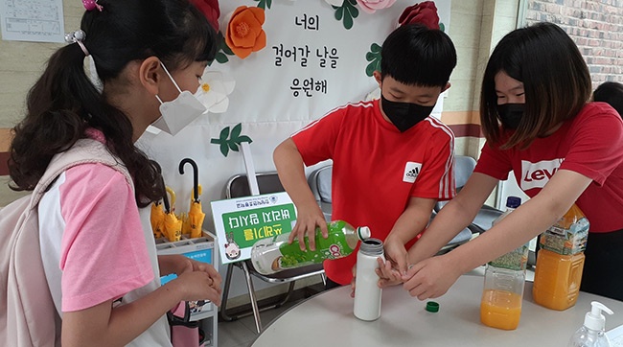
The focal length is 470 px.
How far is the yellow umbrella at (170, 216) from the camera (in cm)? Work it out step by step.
Edge pixels: (172, 190), (170, 242)
True size: about 24.9 cm
Apparent size = sqrt((172 - 170)^2 + (242 - 190)^2) = 52 px
Distance = focal length * true size / apparent size = 470 * 24.9 / 52 = 225.1 cm
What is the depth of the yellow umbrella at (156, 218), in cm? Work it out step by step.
Edge pixels: (158, 203), (156, 238)
True size: about 17.0 cm
Apparent size = sqrt((158 - 156)^2 + (238 - 203)^2) = 35 px
Distance = focal length * true size / apparent size = 470 * 17.0 / 35 = 228.3 cm
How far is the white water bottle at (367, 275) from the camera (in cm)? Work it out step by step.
Edge pixels: (371, 238), (366, 321)
True size: about 19.2 cm
Apparent size = sqrt((371 - 366)^2 + (321 - 238)^2) = 83 px
Distance = focal length * true size / apparent size = 470 * 19.2 / 83 = 108.7 cm
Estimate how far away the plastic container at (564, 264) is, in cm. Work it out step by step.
Edge pixels: (574, 204), (559, 311)
True size: about 26.6 cm
Apparent size = sqrt((574 - 559)^2 + (311 - 204)^2) = 108 px
Distance = focal length * true size / apparent size = 470 * 26.6 / 108 = 115.8 cm
